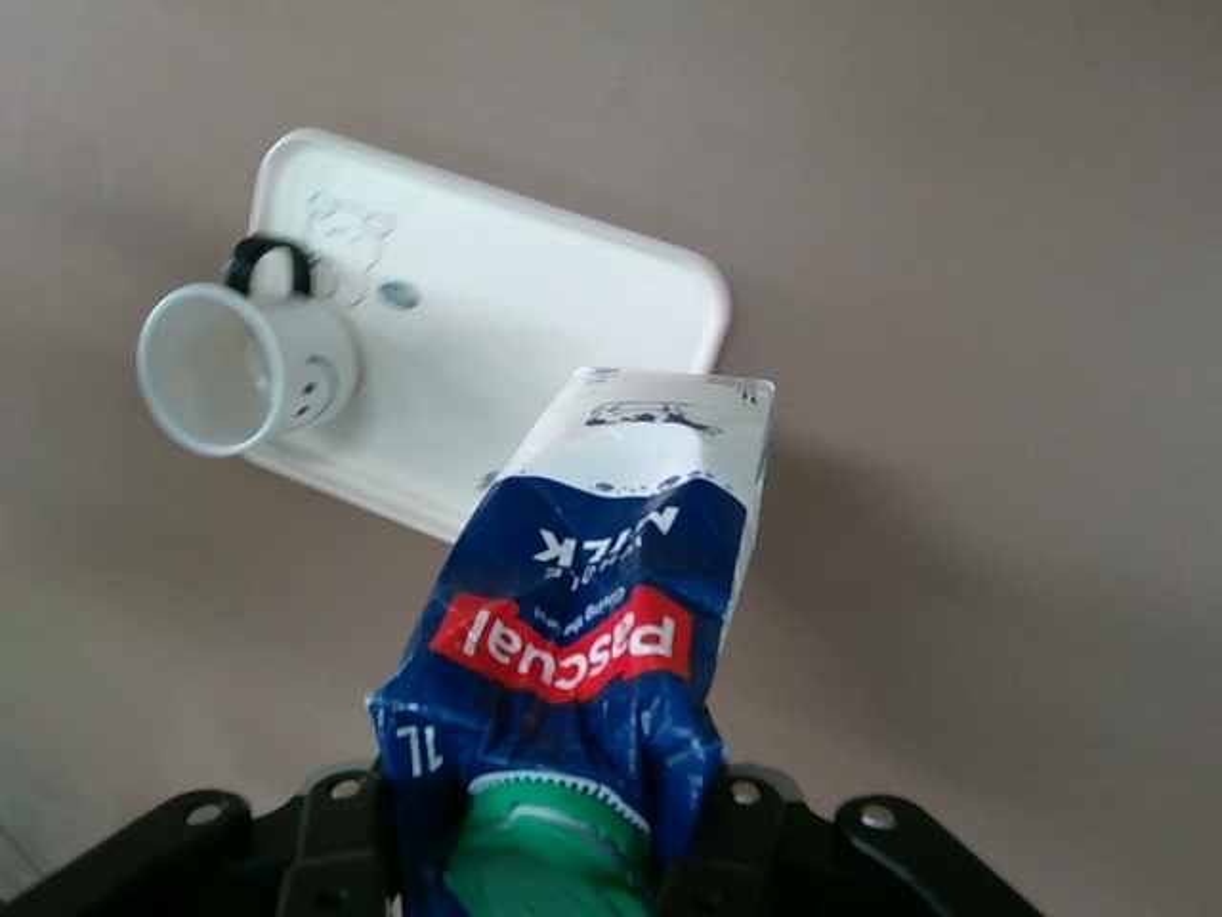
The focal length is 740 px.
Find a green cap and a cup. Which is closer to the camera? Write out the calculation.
Green cap: at (545, 851), depth ~ 10.3 cm
Cup: at (239, 367), depth ~ 47.3 cm
Comparison: 10.3 < 47.3
Closer: green cap
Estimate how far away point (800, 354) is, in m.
0.426
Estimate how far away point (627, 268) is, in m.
0.436
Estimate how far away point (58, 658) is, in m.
0.614
